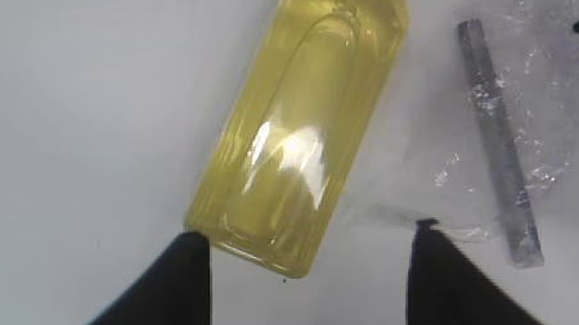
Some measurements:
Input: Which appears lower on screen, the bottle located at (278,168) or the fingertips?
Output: The fingertips.
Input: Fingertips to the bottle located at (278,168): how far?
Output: ~15.1 cm.
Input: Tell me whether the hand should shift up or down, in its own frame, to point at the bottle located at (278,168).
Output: Down.
